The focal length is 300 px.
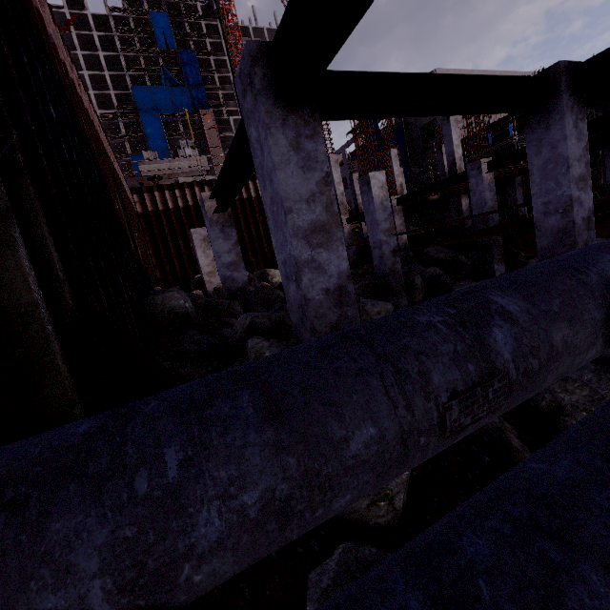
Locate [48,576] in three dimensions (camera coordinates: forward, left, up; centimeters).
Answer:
(74, 62, -66)

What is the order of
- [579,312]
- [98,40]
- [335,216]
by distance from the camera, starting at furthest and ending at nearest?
[98,40], [335,216], [579,312]

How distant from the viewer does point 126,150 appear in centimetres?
6944

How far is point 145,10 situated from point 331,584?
333ft

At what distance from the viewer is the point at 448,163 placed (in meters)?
17.8

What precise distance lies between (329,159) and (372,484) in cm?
2128

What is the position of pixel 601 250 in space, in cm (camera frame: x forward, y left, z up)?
(205, -200, 37)

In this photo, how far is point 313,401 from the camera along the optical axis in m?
1.07

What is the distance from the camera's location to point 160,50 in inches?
2761

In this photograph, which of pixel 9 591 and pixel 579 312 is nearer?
pixel 9 591

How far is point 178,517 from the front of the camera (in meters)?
0.85

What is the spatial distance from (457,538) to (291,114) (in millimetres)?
3417

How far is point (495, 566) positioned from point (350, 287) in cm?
267

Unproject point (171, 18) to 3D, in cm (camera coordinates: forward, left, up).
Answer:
(7512, 3298, 7055)

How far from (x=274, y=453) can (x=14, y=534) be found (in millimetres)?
665

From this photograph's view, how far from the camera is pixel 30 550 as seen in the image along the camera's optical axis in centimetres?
75

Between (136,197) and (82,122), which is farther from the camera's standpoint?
(136,197)

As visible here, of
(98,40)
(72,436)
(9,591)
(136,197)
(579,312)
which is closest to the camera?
(9,591)

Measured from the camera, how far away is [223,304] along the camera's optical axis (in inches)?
289

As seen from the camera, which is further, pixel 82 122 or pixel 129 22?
pixel 129 22

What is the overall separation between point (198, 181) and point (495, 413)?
58.9ft

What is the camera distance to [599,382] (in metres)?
3.83

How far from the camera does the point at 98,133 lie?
290 inches
